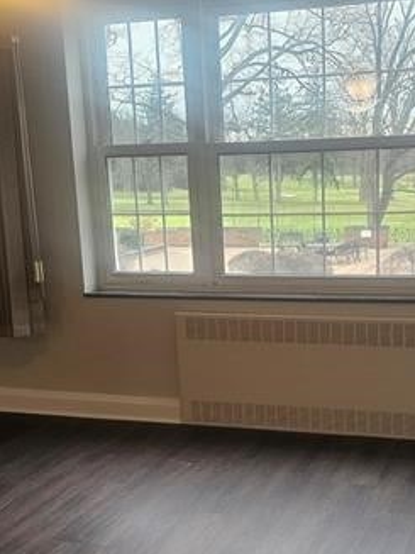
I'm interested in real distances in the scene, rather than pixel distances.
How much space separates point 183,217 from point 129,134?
1.82 ft

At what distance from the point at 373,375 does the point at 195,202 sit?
138 centimetres

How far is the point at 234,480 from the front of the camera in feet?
11.9

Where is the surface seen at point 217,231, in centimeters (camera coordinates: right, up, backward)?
(6, 25, -445)

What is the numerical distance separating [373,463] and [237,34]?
92.0 inches

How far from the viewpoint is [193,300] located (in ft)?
14.5

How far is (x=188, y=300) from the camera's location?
444cm

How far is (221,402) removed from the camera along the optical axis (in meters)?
4.35

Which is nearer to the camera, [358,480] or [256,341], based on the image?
[358,480]

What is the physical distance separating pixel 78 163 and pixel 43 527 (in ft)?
6.97

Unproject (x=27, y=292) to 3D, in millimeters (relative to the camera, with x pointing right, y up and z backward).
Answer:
(-998, -97, -4610)

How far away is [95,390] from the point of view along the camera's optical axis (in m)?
4.73

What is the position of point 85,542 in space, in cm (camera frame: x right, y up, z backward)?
(-48, -105, -310)

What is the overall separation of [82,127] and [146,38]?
1.98 ft

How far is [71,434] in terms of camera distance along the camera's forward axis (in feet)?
14.6

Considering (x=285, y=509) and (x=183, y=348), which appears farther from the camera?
(x=183, y=348)

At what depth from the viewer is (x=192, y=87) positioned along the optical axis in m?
4.39

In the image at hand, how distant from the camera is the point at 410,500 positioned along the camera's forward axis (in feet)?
10.7

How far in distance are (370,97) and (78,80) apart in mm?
1629

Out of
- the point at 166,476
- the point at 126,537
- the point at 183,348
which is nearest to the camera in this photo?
the point at 126,537

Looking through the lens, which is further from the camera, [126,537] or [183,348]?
[183,348]

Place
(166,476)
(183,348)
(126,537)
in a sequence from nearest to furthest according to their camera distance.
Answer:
(126,537) → (166,476) → (183,348)

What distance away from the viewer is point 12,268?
4547mm
